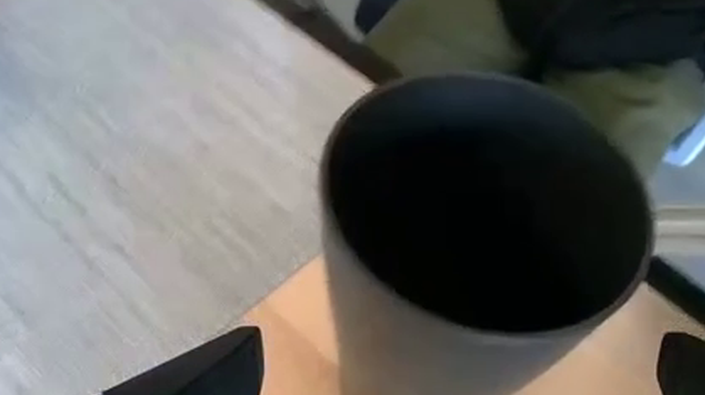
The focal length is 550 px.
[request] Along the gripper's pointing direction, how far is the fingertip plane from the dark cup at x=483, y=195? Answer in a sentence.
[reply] Ignoring sideways offset, the dark cup at x=483, y=195 is ahead of the fingertips along the approach axis by 76 mm.
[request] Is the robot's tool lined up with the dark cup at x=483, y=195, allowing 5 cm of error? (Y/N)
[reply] Y
